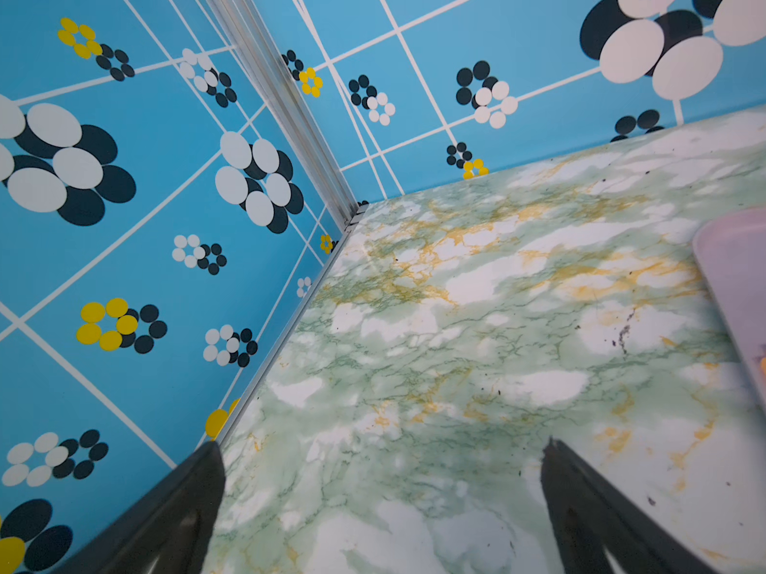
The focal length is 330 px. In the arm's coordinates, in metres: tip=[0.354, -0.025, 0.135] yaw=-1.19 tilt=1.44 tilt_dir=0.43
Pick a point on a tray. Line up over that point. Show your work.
Tray: pixel (761, 262)
Spot straight below the gripper: below the image
Error right in the image ≈ 0.219 m
Error up in the image ≈ 0.125 m
Image right, in the arm's axes = (cos(yaw), sin(yaw)) = (cos(-1.19), sin(-1.19)) = (0.372, -0.928)
Image up, in the arm's axes = (-sin(yaw), cos(yaw)) = (0.928, 0.372)
Move = error right · image right + error up · image up = 0.219 · (0.372, -0.928) + 0.125 · (0.928, 0.372) = (0.197, -0.157) m
Goal = tip + move = (0.354, -0.025) + (0.197, -0.157) = (0.551, -0.182) m
Distance to move = √(0.197² + (-0.157)²) = 0.252 m
Lined up before the move (within 0.02 m)? 0.252 ≥ 0.02, so no
